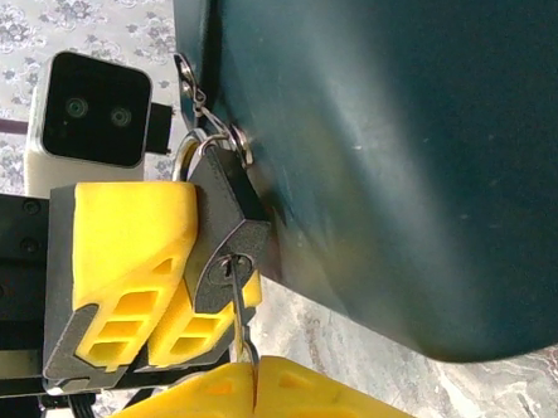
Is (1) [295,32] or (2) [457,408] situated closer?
(1) [295,32]

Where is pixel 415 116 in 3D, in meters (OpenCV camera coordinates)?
(0.014, -0.010, 0.053)

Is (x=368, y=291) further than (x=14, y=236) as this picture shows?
No

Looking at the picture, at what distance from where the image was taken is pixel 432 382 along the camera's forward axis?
23.1cm

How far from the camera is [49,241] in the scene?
0.486 feet

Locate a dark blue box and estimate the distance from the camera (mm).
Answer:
(425, 111), 52 mm

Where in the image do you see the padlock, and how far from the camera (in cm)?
[227,231], 10.9 cm

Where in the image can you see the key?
(241,319)

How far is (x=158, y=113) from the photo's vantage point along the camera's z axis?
21.2 cm

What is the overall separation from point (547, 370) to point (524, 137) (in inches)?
6.37

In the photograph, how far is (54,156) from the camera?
0.18m

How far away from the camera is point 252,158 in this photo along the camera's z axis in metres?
0.12

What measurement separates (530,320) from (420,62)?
1.14 inches

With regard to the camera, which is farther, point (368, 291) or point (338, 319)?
point (338, 319)

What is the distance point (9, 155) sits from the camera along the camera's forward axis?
24.53 inches

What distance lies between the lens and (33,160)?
0.618 ft

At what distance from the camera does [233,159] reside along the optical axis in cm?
11.9

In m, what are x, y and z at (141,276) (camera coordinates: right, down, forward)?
(-0.034, 0.017, 0.119)

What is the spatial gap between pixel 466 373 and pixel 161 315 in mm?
142

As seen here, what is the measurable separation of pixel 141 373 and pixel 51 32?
1.995 feet
